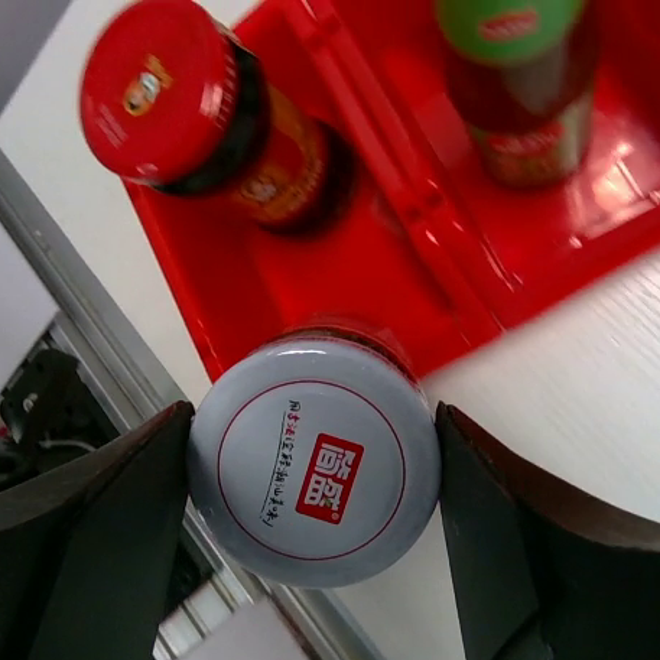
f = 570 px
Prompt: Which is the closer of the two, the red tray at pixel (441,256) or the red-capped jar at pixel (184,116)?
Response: the red-capped jar

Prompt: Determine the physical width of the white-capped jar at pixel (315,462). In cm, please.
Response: 5.9 cm

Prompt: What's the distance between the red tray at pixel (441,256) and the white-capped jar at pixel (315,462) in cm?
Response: 12.2 cm

